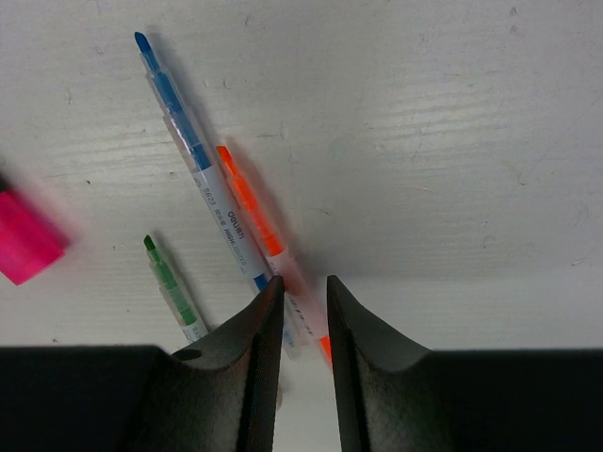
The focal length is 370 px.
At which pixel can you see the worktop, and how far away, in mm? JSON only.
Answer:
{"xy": [452, 141], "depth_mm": 127}

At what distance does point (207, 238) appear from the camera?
0.500ft

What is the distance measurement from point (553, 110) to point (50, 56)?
0.541 feet

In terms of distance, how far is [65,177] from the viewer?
141 millimetres

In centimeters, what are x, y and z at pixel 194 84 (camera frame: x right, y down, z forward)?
(-3.8, -4.8, 12.1)

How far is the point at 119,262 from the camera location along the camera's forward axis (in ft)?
0.527

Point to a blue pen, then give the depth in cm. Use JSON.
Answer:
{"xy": [193, 155], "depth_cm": 13.0}

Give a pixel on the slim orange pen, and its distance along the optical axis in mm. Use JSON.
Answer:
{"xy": [250, 202], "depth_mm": 140}

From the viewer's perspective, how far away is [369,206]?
14.1 cm

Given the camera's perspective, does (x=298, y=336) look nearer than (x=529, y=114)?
No

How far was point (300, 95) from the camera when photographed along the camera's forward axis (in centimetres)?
12.1

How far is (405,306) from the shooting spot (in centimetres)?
16.6

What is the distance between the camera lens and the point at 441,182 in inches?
5.30

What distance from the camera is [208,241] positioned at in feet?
0.501

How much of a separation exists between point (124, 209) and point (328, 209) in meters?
0.081

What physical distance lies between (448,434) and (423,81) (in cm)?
10.9

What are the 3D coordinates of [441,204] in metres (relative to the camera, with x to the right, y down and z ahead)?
(0.050, -0.010, 0.139)

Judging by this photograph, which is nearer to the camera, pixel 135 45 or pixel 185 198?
pixel 135 45

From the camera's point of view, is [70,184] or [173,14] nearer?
[173,14]

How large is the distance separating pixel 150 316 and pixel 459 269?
14.3 cm
